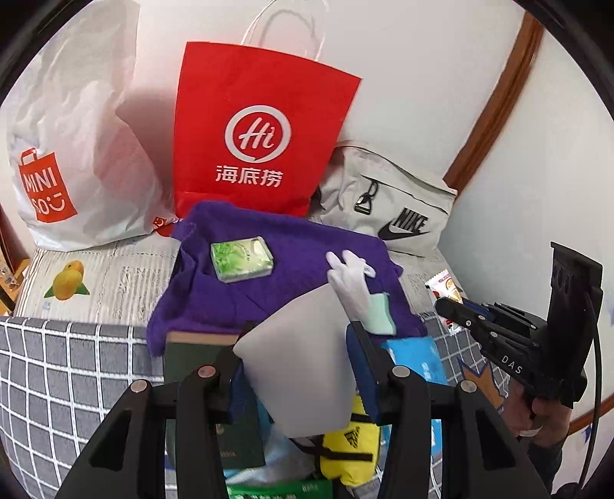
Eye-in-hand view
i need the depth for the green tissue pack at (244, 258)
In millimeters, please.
297
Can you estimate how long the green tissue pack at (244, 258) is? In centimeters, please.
7.8
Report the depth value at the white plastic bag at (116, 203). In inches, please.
8.5
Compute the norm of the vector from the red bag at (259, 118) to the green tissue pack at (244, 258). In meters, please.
0.183
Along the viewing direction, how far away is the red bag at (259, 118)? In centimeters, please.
25.2
